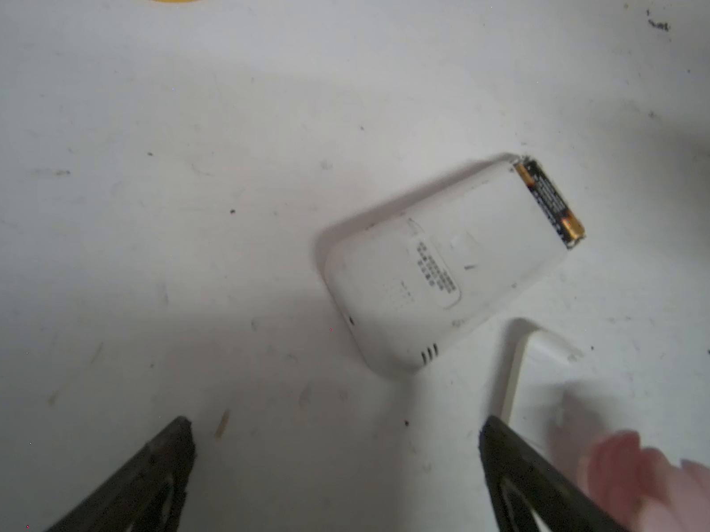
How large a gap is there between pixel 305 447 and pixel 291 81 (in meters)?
0.149

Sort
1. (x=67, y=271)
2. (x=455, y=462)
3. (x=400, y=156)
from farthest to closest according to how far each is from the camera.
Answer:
1. (x=400, y=156)
2. (x=455, y=462)
3. (x=67, y=271)

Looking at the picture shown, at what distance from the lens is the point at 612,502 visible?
11.0 centimetres

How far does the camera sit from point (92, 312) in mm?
95

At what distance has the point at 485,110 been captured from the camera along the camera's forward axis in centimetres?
17.6

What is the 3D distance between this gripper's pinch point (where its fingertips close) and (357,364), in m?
0.029

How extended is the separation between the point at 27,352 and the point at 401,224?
133mm

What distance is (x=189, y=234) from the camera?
11.0 centimetres

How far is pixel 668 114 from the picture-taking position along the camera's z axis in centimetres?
23.5

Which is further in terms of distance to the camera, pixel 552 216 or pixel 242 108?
pixel 552 216

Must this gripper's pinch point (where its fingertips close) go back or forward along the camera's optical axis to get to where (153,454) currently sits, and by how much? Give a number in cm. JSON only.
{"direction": "back", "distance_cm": 2.0}

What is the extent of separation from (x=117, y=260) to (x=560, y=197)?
198 mm

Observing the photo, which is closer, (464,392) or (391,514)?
(391,514)

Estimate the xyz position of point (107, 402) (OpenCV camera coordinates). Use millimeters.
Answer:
(-79, 41, 91)

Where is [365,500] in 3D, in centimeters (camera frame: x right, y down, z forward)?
(0.3, 7.7, 10.7)

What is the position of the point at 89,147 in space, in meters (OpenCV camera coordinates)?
(-0.103, -0.043, 0.107)

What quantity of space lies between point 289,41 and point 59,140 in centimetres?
11.0

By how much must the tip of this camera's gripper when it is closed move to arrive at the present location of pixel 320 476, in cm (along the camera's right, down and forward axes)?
(-0.5, 2.0, 1.0)

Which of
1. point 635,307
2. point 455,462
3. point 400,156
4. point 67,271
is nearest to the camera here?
point 67,271

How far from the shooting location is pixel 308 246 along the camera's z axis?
0.407 ft

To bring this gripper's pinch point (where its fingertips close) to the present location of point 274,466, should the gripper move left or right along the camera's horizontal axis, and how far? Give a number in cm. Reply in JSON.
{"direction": "left", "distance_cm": 2.0}

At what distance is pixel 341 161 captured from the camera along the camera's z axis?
0.138 m

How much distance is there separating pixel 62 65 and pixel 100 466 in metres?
0.143

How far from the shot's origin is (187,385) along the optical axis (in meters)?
0.099

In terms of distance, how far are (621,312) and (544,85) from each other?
13.7 cm

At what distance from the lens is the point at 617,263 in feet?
0.571

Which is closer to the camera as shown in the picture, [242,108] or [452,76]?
[242,108]
